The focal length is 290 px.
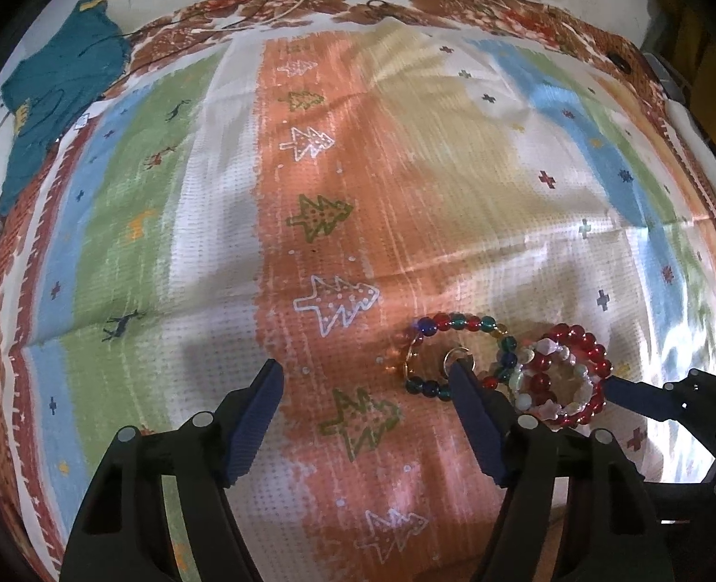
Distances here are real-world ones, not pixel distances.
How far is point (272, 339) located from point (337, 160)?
0.435ft

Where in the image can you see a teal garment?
[58,92]

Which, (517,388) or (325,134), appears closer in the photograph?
(517,388)

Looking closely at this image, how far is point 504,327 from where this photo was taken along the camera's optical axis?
153 millimetres

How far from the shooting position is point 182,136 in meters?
0.204

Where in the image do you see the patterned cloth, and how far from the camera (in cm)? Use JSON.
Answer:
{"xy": [408, 171], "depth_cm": 18.7}

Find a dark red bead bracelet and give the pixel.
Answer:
[590,349]

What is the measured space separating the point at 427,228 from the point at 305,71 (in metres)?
0.228

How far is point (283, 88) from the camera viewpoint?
0.732 ft

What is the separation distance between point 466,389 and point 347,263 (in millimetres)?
96

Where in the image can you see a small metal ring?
[458, 355]

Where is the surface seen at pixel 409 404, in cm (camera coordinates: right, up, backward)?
(2.7, -6.0, -14.0)

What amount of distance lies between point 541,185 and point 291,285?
0.670 ft

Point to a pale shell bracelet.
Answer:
(543, 407)

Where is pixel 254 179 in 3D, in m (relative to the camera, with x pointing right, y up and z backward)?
(-0.074, 0.079, -0.185)

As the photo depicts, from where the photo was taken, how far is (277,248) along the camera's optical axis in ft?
0.555

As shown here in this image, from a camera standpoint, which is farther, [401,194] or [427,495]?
[401,194]

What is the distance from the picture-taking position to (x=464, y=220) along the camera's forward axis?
16.9 cm

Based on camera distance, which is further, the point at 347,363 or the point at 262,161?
the point at 262,161

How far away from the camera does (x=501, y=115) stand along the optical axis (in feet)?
0.710

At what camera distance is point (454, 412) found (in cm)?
13.9

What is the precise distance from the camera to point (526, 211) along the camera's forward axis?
0.560ft

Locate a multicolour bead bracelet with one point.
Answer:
(454, 321)
